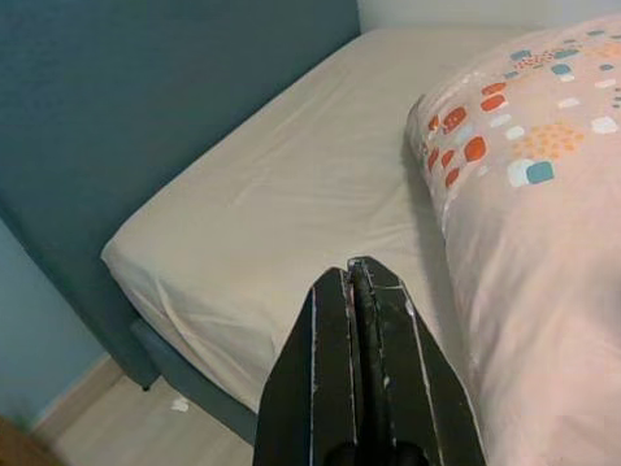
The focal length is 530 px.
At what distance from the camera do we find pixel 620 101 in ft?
1.542

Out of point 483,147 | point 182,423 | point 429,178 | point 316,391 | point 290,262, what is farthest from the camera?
point 182,423

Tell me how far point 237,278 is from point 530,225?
0.408m

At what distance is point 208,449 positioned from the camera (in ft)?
3.173

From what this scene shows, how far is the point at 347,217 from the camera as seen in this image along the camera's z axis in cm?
75.1

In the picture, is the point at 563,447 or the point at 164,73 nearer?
the point at 563,447

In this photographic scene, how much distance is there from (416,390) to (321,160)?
2.689 ft

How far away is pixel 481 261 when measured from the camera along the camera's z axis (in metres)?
0.438

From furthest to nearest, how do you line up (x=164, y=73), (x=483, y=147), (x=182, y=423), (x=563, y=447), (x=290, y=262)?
(x=182, y=423), (x=164, y=73), (x=290, y=262), (x=483, y=147), (x=563, y=447)

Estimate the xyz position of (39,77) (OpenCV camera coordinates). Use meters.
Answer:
(-0.368, -0.212, 0.720)

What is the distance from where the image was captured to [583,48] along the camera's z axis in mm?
581

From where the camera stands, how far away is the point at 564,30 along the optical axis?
669 millimetres

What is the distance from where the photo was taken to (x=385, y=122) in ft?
3.012

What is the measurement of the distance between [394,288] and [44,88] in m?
0.773

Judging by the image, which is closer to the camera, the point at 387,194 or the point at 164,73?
the point at 387,194

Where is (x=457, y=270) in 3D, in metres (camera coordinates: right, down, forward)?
(0.132, 0.034, 0.473)

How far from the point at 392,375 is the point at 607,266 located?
354 millimetres

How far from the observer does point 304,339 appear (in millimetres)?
83

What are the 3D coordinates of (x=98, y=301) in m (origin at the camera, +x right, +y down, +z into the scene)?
(-0.364, 0.118, 0.912)

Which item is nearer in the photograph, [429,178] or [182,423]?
[429,178]

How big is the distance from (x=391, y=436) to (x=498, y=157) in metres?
0.464

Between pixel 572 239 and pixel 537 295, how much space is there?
5.2 centimetres

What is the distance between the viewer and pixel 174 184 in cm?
92.9
